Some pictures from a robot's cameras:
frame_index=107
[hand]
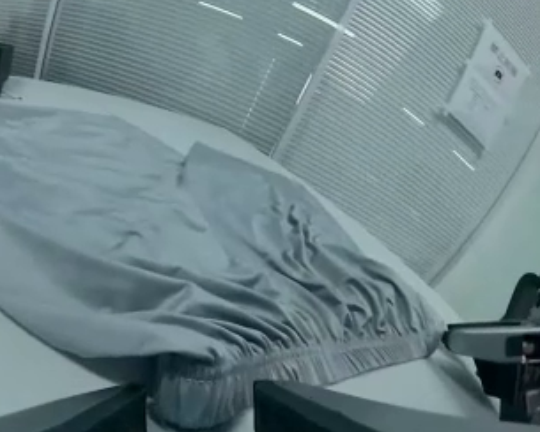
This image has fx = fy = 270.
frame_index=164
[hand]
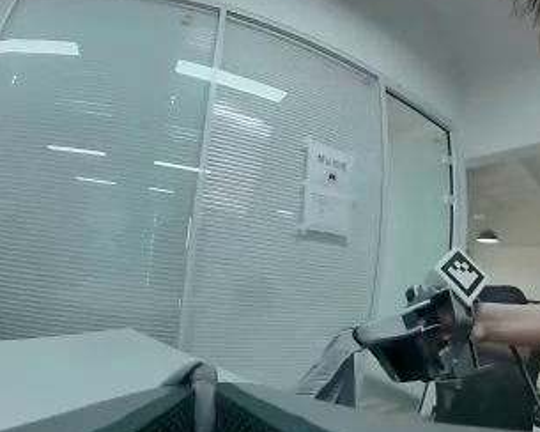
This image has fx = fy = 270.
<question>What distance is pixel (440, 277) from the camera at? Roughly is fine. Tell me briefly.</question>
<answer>The depth is 327 mm.</answer>
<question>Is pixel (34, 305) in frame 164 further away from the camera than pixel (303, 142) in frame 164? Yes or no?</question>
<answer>No</answer>
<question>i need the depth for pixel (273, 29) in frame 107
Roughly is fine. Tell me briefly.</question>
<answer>Depth: 925 mm.</answer>
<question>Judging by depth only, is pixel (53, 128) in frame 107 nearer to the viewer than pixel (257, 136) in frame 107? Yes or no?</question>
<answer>Yes</answer>
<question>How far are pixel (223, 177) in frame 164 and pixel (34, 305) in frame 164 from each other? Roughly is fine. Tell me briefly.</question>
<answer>approx 987 mm</answer>
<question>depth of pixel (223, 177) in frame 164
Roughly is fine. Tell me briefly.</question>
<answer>Around 1196 mm.</answer>
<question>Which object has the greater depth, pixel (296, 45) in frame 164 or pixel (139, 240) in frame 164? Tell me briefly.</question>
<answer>Pixel (296, 45) in frame 164 is further.</answer>
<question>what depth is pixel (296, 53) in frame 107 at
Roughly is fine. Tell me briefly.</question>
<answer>Approximately 969 mm.</answer>
